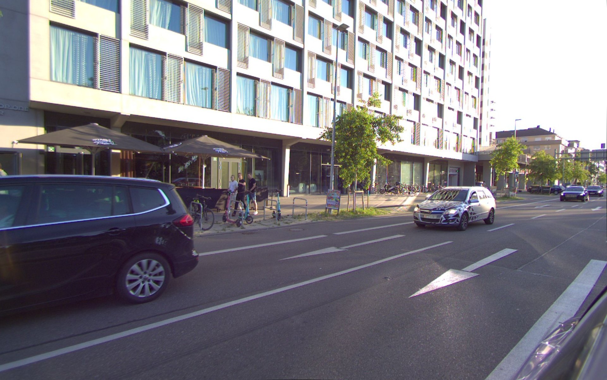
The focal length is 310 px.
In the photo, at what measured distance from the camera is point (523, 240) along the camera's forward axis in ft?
27.6

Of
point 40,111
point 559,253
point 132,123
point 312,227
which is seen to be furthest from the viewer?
point 132,123

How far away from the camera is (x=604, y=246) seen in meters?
7.58

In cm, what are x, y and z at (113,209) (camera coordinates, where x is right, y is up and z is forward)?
(-238, -28, 402)

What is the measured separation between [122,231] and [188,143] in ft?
36.0

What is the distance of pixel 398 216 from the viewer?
14832 mm

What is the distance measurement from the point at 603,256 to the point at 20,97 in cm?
2063

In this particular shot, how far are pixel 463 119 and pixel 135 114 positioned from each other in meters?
39.9

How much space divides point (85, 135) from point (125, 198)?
9.86m

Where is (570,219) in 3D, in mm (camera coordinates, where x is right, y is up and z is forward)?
(11517, -1359, 13341)

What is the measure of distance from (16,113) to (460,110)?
44.2 metres

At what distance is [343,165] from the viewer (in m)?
15.1

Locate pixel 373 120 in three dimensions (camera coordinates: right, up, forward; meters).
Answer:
(3.70, 3.16, 15.69)

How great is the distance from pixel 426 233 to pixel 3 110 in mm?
17631

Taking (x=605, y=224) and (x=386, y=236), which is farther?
(x=605, y=224)

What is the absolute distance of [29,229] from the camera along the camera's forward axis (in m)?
3.36

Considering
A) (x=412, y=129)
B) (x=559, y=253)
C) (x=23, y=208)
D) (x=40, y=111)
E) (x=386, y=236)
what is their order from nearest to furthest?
(x=23, y=208) → (x=559, y=253) → (x=386, y=236) → (x=40, y=111) → (x=412, y=129)

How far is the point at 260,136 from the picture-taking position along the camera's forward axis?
889 inches

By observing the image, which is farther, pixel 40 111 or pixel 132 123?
pixel 132 123

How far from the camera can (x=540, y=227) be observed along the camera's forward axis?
36.1ft

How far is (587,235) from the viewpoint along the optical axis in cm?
932

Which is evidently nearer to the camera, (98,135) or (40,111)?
(98,135)

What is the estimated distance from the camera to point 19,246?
3291 millimetres
